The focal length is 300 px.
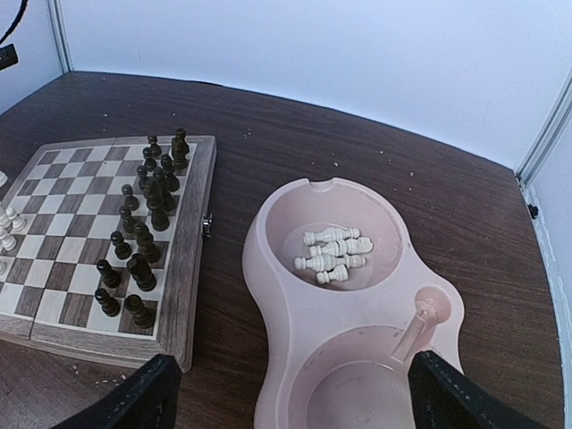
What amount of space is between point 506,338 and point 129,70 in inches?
34.19

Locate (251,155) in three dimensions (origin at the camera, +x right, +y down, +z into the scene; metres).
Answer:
(-0.052, -0.075, 0.401)

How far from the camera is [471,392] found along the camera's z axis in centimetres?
6.1

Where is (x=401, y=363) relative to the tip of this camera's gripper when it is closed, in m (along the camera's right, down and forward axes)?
(0.086, 0.064, 0.115)

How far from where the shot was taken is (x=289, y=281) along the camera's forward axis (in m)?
0.22

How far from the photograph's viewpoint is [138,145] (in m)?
0.36

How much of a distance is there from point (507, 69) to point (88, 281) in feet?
2.13

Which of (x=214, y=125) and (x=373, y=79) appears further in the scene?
(x=373, y=79)

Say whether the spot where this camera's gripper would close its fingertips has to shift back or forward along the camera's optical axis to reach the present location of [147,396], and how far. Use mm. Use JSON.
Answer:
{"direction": "back", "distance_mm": 21}

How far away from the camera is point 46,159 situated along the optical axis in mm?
327

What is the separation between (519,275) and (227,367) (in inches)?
13.82

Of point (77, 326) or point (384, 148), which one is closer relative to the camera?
point (77, 326)

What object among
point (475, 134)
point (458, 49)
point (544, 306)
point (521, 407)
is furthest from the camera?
point (475, 134)

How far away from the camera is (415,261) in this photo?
240mm

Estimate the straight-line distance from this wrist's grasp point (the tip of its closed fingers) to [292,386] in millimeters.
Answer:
89

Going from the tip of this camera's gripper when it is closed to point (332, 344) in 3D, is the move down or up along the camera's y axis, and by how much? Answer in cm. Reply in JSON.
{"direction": "down", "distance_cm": 3.6}

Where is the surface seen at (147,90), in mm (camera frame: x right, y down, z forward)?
(-289, -245, 532)

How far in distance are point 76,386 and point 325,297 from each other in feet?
0.72

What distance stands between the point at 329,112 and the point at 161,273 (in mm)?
399

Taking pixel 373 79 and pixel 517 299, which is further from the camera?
pixel 373 79

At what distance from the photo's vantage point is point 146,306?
0.22 metres

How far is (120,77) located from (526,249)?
0.85 m

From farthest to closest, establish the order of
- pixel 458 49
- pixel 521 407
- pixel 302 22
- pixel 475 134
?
pixel 475 134, pixel 302 22, pixel 458 49, pixel 521 407

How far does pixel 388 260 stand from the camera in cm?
26.8

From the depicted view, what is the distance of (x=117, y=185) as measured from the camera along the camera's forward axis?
0.30m

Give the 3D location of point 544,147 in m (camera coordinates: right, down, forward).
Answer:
(0.484, -0.124, 0.426)

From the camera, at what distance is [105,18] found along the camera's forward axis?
0.53 m
